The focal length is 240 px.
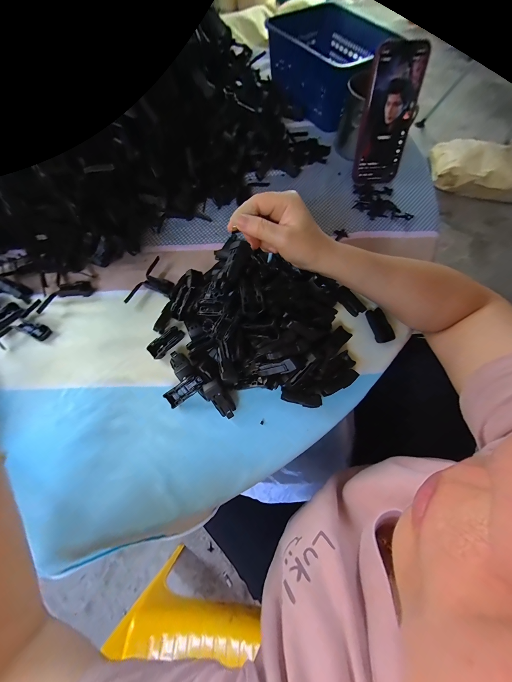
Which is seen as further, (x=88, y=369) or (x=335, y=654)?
(x=88, y=369)

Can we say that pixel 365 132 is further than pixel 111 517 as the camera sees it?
Yes

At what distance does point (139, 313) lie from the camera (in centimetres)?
33.4

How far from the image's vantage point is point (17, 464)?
26.6 cm

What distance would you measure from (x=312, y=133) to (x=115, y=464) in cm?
69.6

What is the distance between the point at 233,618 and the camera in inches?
21.01

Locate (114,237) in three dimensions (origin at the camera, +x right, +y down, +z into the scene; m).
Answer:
(-0.214, -0.156, 0.363)

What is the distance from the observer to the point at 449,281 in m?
0.277

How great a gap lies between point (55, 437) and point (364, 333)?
39.6 centimetres

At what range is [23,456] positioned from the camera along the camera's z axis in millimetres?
269

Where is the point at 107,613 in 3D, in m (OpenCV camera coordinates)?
(-0.529, 0.968, 0.854)

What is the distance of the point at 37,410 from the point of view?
28.7 cm

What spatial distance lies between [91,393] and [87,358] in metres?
0.046

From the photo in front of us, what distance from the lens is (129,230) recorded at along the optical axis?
1.232 ft

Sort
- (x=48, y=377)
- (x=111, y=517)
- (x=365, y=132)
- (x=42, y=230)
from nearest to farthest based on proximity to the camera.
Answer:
(x=111, y=517) → (x=48, y=377) → (x=42, y=230) → (x=365, y=132)

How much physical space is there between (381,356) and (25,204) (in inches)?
20.33

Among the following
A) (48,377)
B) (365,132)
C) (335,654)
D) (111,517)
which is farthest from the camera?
(365,132)

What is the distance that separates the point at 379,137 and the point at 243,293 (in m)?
0.391

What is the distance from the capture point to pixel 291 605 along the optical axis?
6.86 inches

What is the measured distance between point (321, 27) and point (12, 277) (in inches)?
34.23

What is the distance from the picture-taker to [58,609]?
0.834m

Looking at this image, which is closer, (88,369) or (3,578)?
(3,578)

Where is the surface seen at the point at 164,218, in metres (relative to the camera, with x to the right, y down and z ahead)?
(-0.152, -0.203, 0.399)
